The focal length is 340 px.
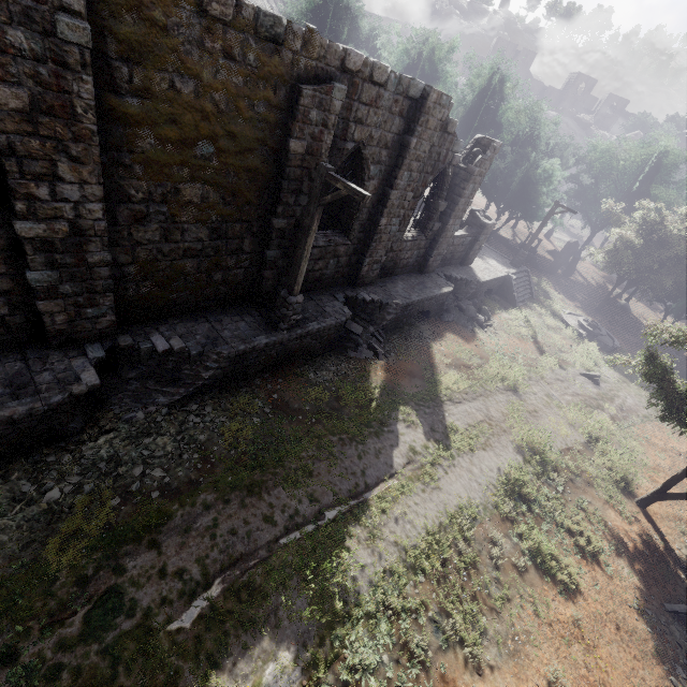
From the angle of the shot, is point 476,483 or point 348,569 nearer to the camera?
point 348,569

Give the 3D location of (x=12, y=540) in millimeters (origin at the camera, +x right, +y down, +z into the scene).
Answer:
(-5525, 3286, 5730)

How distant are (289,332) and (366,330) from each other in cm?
432

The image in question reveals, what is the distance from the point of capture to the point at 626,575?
9.58 metres

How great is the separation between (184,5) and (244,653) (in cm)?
1077

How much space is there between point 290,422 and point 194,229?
220 inches

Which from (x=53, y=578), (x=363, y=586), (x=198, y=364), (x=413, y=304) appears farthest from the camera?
(x=413, y=304)

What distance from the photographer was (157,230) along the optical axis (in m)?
7.79

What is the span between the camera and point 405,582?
7.38 meters

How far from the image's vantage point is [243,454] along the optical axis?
27.5ft

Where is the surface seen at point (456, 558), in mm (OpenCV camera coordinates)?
(2686, 5106, 8148)

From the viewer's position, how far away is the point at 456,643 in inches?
269

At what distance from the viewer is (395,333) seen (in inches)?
611

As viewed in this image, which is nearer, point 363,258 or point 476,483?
point 476,483

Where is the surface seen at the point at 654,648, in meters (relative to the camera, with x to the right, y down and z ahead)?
(7.39, 7.27, 8.17)

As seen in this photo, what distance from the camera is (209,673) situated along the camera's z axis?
5.21 meters

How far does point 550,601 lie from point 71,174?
1340 centimetres

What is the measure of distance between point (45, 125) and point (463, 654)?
1182 centimetres

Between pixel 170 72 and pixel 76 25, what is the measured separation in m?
1.51

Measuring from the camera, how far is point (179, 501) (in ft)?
23.2

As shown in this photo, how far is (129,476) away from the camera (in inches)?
280

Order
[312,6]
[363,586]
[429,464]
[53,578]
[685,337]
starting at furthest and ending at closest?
[312,6]
[685,337]
[429,464]
[363,586]
[53,578]
